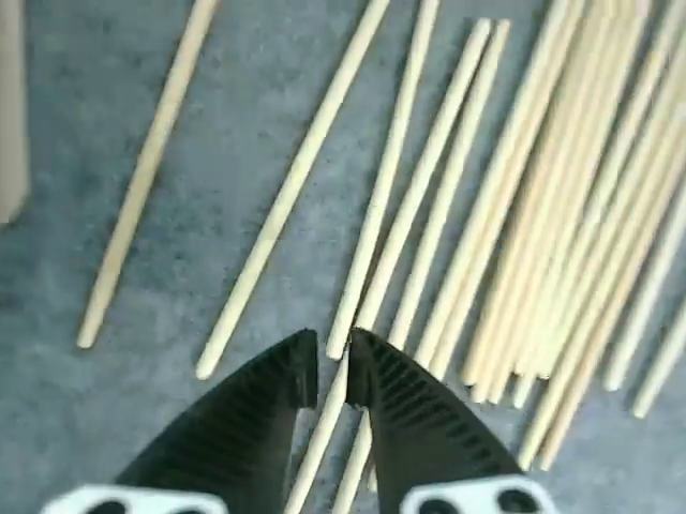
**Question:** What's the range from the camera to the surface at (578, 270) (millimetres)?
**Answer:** 182

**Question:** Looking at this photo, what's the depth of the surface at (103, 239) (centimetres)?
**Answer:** 16.6

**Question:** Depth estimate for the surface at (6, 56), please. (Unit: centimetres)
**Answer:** 16.2

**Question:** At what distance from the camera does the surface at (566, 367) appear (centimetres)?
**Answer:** 18.2

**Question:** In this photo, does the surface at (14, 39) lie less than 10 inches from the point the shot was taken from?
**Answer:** yep

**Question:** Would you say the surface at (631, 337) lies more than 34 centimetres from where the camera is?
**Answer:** nope

